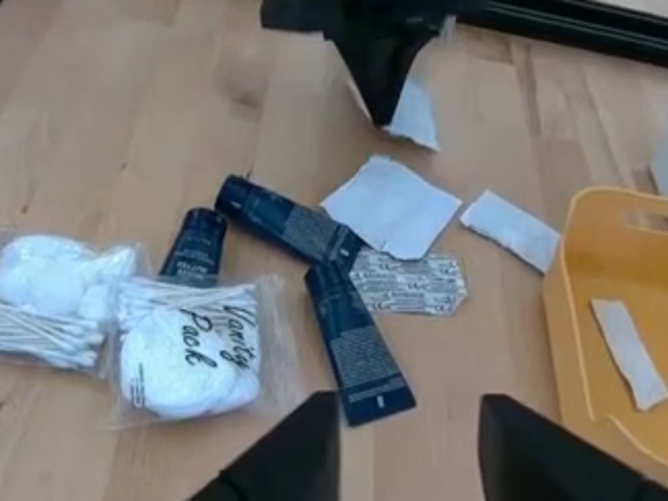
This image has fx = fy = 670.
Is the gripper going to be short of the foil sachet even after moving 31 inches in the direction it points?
no
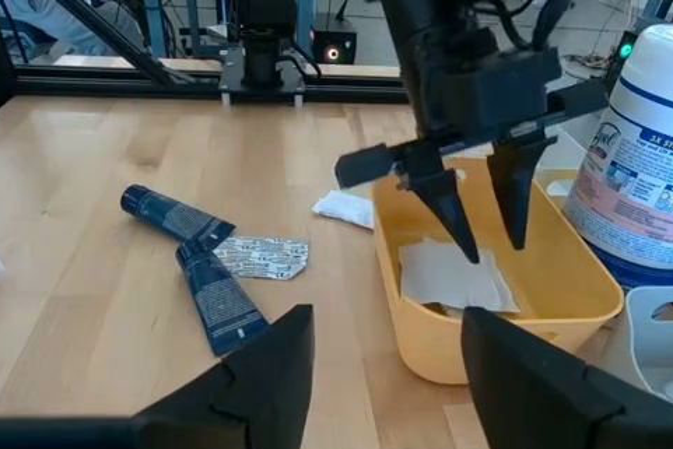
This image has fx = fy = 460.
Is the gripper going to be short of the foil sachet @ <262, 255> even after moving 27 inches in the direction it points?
no
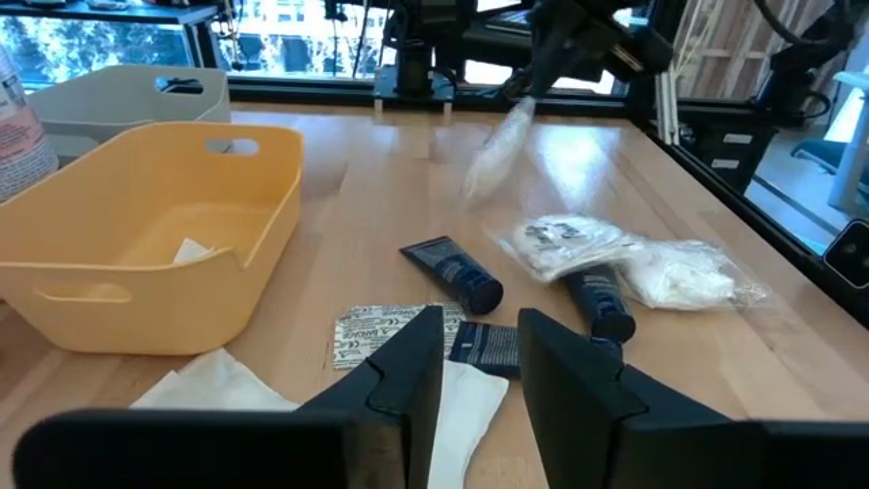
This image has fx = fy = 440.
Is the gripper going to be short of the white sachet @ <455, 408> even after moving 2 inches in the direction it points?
yes
